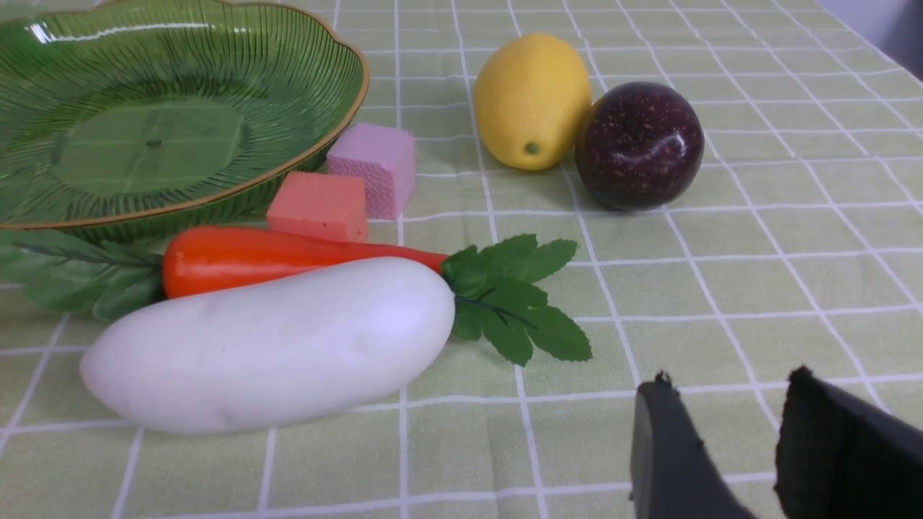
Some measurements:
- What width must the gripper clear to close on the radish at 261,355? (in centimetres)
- Approximately 5.3 centimetres.
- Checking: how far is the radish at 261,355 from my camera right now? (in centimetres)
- Roughly 22.2 centimetres.
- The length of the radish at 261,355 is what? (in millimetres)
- About 129 millimetres, I think.
